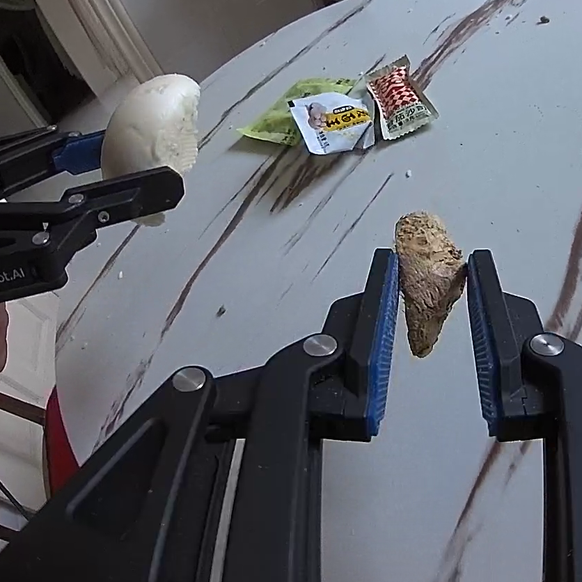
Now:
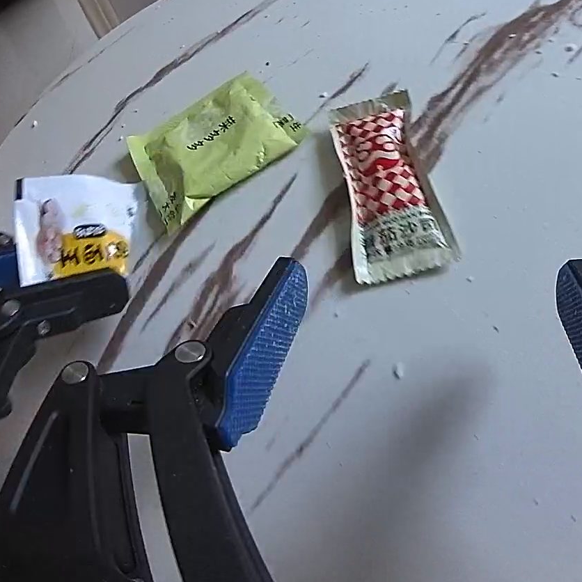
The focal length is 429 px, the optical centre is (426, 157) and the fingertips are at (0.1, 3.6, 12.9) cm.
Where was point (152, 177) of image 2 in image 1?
[265, 134]
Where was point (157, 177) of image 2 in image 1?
[269, 133]
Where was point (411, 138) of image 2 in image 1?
[411, 78]
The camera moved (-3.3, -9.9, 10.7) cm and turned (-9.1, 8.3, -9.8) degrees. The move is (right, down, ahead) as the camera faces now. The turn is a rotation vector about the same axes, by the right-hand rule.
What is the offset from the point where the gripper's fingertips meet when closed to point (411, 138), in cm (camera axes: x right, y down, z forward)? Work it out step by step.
Same point in image 1: (411, 78)
Lens distortion: small
Corrected for the turn = (411, 78) rotated by (9.1, -8.3, 9.8) degrees = (367, -4)
Parallax in y = -4 - 138 = -142 px
Pixels from centre = -4 - 157 = -161 px
Depth = (focal length * move down - pixels from centre * move ahead) / parallax = (429 * (-9.9) - (-161) * 10.7) / (-142) = (-4247.1 - (-1722.7)) / (-142) = -2524.4 / (-142) = 17.8 cm
Right of the camera = (x - centre x) * depth / focal length = (411 - 426) * 17.8 / 429 = -0.6 cm
Down from the camera = (y - centre y) * depth / focal length = (138 - 157) * 17.8 / 429 = -0.8 cm
Offset = (right, down, depth) - fingertips = (-0.6, -0.8, 17.8) - (0.1, 3.6, 12.9) = (-0.7, -4.4, 4.9) cm
Is that point where the fingertips would close? no
